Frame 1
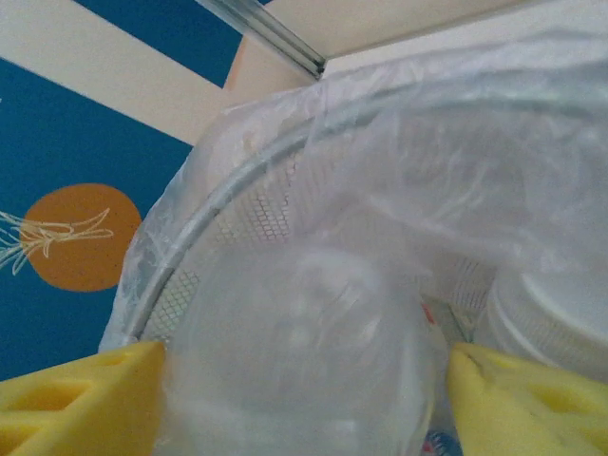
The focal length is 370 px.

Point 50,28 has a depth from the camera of 0.473 meters.
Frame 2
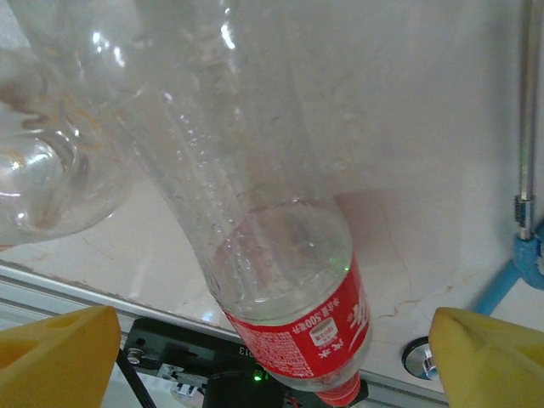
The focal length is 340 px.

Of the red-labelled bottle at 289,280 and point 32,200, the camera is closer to the red-labelled bottle at 289,280.
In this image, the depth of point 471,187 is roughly 0.148 meters.
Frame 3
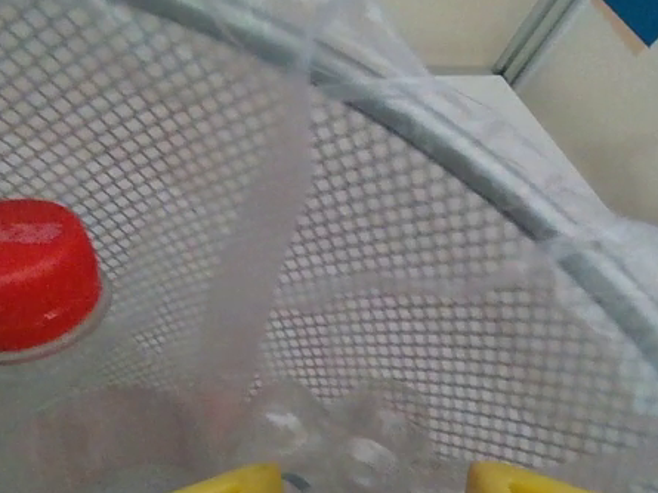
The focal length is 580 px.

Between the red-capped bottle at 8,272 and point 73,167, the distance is 0.026 meters.
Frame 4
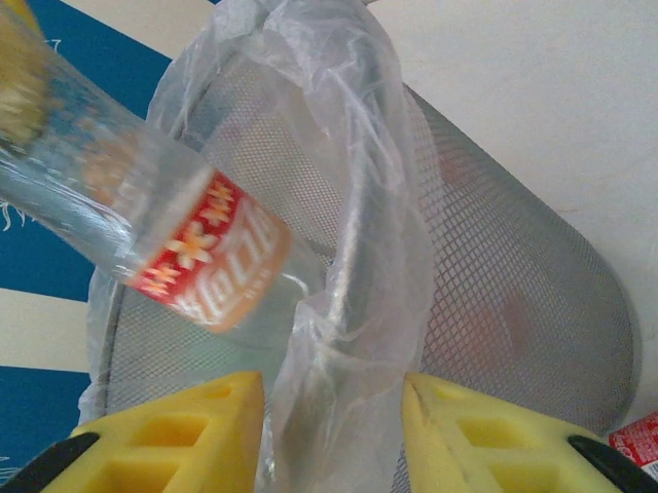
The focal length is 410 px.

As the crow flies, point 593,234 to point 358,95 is 0.296 meters.
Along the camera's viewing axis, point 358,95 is 0.096 meters out.
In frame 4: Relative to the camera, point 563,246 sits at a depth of 0.215 meters.
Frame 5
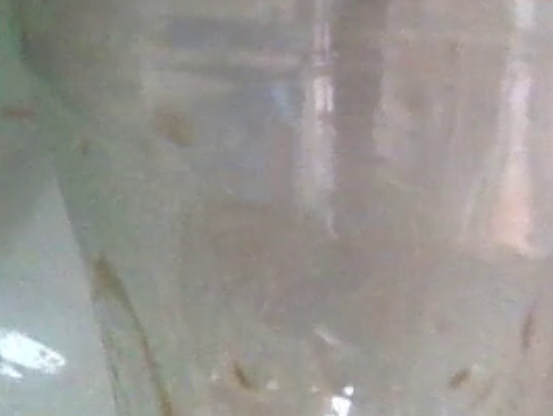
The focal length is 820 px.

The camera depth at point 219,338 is 0.067 meters.
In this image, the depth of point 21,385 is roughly 0.138 meters.
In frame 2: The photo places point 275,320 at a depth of 0.115 meters.
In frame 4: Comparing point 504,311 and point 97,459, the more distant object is point 504,311.
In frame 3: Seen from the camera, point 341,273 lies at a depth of 0.134 meters.
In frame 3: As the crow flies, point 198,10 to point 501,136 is 0.059 meters.
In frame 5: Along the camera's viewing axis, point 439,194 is 0.063 meters out.
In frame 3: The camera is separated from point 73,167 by 0.123 meters.
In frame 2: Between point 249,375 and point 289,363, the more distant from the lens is point 249,375.
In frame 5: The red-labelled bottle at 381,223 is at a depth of 0.063 meters.
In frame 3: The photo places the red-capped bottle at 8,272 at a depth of 0.109 meters.
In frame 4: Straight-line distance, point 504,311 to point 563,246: 0.087 meters.
